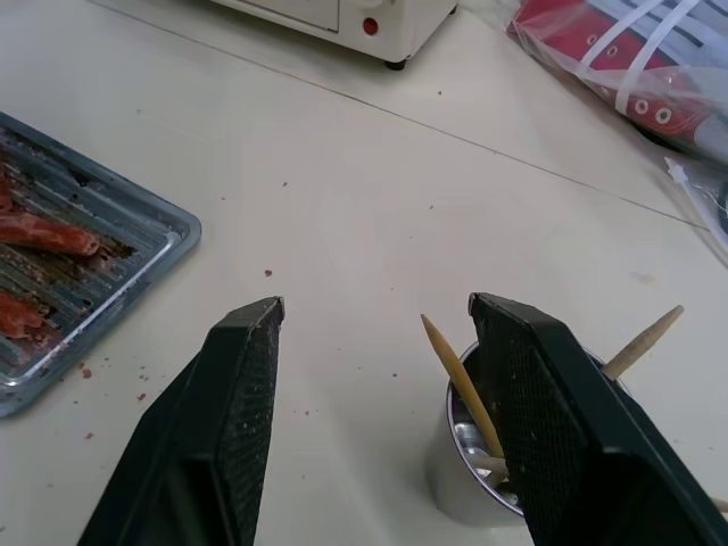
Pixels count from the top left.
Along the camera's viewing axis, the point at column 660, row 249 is 0.307 m out.
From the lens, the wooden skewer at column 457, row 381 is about 0.153 m away.
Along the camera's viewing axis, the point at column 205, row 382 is 0.066 m out.
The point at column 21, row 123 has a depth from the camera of 0.327 m.
